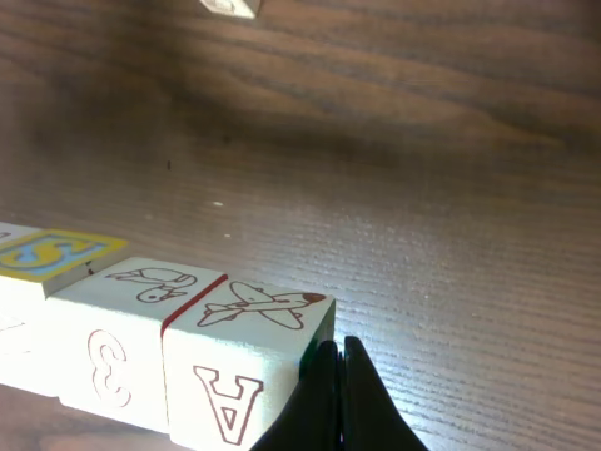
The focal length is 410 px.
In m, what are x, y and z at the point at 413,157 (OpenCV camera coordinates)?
(0.054, -0.033, 0.191)

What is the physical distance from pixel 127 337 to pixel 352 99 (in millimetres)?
153

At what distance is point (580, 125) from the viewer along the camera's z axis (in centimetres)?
16.9

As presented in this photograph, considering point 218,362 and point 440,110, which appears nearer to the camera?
point 218,362

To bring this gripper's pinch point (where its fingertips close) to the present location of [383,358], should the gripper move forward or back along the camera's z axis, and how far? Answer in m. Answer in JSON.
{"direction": "forward", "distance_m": 0.100}

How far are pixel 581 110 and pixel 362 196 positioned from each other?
104mm

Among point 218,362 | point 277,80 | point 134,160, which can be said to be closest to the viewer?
point 218,362

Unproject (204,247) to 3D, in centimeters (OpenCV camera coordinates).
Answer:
(-5.1, 1.2, 22.4)

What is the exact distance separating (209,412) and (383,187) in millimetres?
136

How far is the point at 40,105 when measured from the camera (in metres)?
0.260

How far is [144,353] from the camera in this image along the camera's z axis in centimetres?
9.1

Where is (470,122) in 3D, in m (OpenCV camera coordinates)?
(0.079, -0.048, 0.183)

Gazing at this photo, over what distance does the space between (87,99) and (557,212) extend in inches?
10.33

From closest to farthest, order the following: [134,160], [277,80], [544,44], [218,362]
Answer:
[218,362] → [544,44] → [277,80] → [134,160]

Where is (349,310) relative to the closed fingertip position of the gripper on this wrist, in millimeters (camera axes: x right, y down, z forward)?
(18, 7, 105)

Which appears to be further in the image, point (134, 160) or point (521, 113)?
point (134, 160)

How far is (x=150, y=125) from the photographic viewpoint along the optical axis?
23.6 centimetres

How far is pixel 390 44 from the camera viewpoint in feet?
0.638

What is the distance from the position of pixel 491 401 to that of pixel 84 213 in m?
0.242

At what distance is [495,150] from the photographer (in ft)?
0.588

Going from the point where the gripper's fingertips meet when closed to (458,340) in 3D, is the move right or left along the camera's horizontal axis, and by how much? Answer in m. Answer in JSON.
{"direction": "right", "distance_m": 0.067}

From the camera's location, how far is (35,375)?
4.06 inches

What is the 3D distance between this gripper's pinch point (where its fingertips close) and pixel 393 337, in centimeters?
10.7

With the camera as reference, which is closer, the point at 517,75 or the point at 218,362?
the point at 218,362

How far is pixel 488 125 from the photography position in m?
0.180

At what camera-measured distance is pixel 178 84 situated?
230 mm
